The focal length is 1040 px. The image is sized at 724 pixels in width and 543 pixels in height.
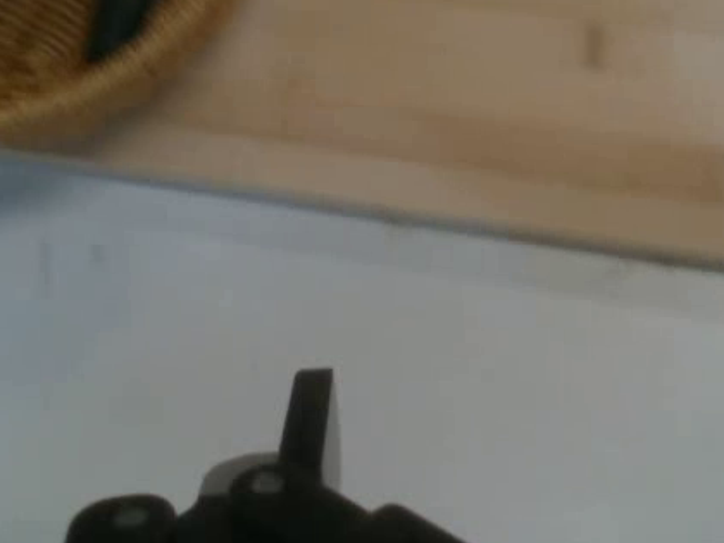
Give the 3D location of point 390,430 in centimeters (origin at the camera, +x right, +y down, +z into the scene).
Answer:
(1.2, 6.6, 43.7)

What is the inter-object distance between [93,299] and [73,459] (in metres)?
0.068

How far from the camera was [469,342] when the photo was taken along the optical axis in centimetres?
43.8

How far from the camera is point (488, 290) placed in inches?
17.31

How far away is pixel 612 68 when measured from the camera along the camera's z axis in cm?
43.2

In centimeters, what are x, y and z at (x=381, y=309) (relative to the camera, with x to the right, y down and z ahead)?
(0.8, 1.6, 44.4)

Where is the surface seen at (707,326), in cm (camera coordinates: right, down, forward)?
(14.1, 2.2, 42.8)

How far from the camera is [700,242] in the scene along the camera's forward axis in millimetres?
424

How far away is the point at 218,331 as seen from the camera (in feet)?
1.479

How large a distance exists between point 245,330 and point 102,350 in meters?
0.063

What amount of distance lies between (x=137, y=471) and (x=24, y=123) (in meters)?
0.155

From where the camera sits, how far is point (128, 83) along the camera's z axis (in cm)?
38.7

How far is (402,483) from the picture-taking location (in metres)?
0.434

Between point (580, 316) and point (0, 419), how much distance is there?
0.821 ft

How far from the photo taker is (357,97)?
1.453 ft

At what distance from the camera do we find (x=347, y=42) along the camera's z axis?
0.446m

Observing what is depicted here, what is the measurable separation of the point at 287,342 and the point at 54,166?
0.436ft

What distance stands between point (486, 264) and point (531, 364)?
0.149 feet
